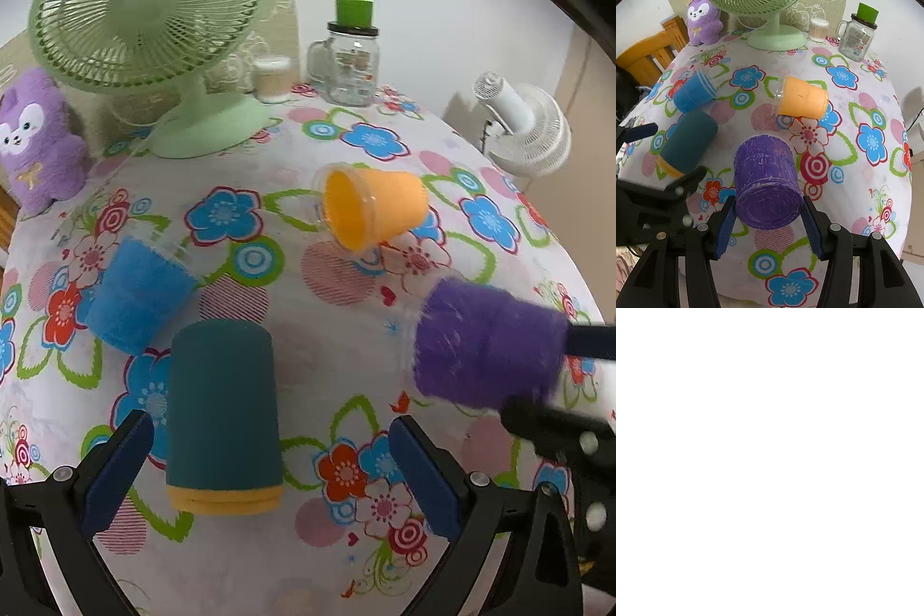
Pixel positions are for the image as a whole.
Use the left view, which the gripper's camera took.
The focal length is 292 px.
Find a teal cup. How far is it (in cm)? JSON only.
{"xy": [222, 417], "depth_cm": 14.2}
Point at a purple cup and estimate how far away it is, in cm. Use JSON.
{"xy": [489, 346], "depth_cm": 9.4}
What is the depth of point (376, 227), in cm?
18.2
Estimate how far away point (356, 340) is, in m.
0.204
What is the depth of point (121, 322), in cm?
17.5
